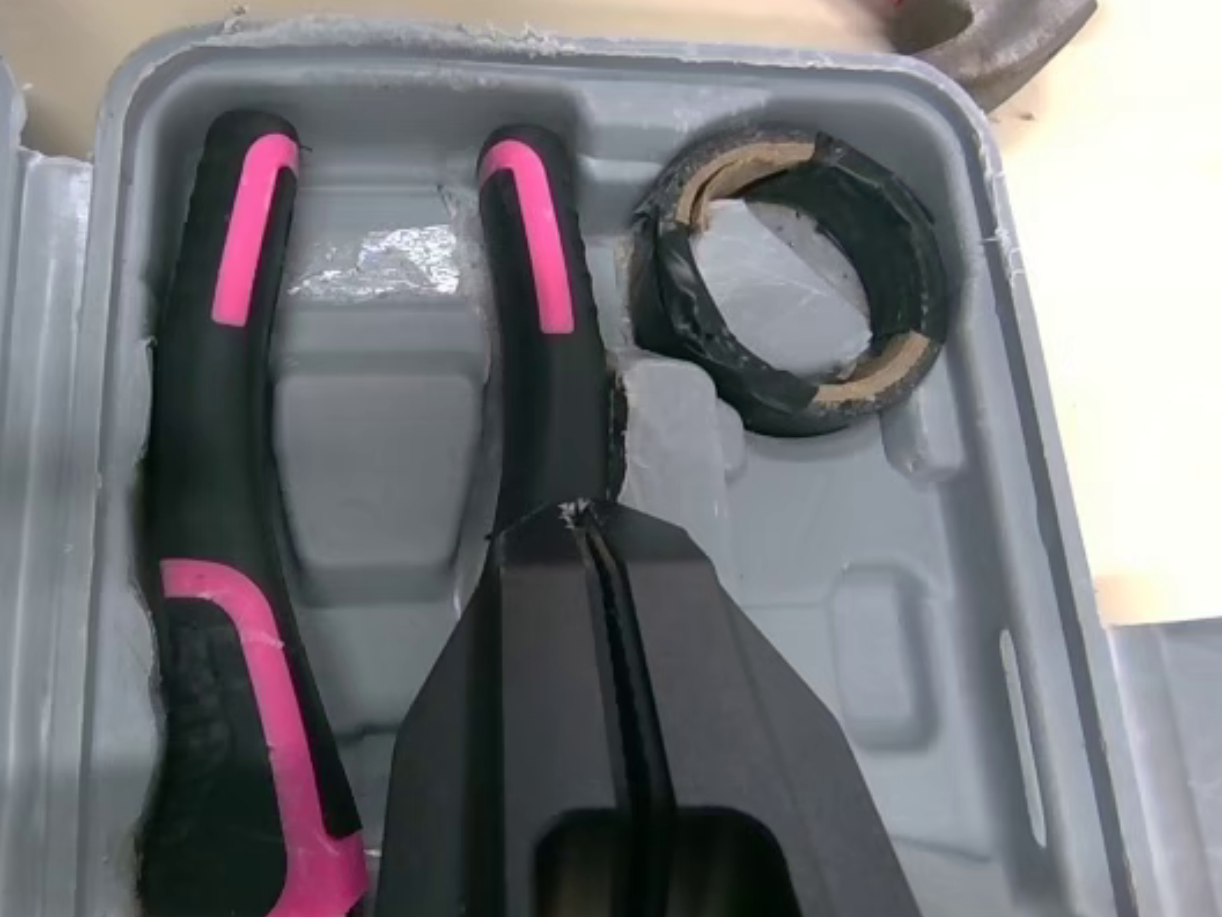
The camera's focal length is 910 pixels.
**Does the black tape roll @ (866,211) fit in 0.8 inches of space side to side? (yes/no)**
No

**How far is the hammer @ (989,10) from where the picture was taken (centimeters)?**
I'd say 14.2 centimeters.

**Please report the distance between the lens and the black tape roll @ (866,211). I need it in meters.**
It's roughly 0.132 meters from the lens.

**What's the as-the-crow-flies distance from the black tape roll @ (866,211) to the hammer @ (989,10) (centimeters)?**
That's roughly 4.4 centimeters.

